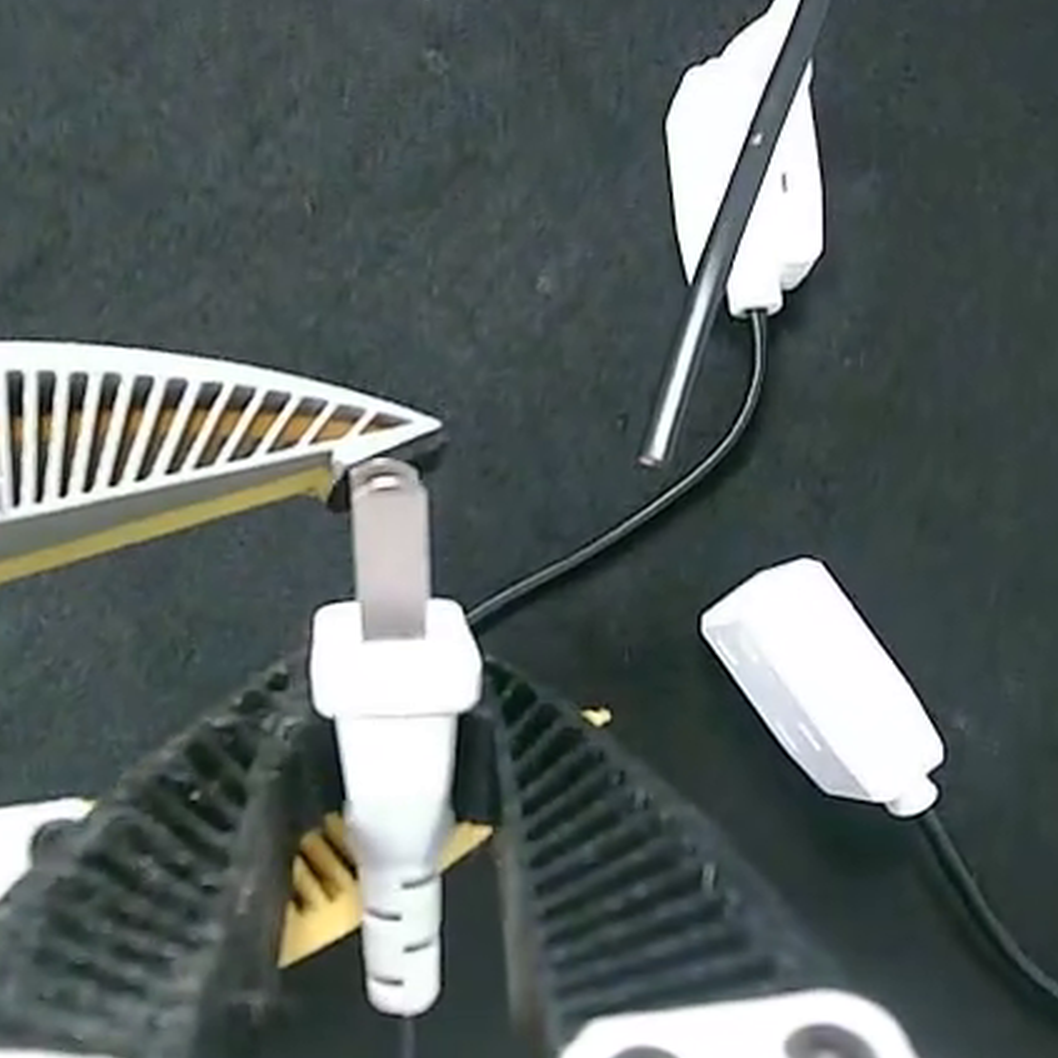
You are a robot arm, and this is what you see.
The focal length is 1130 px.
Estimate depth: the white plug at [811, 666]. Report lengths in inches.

8.7 in from the camera.

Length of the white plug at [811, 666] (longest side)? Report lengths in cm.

Somewhere around 5.5 cm.

